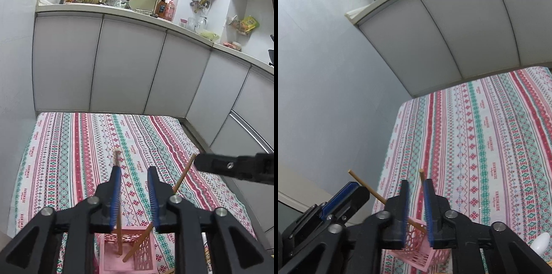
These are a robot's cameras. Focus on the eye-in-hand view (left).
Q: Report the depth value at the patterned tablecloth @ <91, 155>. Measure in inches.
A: 15.8
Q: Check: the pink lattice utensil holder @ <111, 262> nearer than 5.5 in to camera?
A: No
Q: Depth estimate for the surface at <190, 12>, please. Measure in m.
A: 1.062
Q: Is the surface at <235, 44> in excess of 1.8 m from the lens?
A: No
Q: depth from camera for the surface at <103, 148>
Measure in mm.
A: 431
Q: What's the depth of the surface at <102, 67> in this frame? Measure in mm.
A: 836
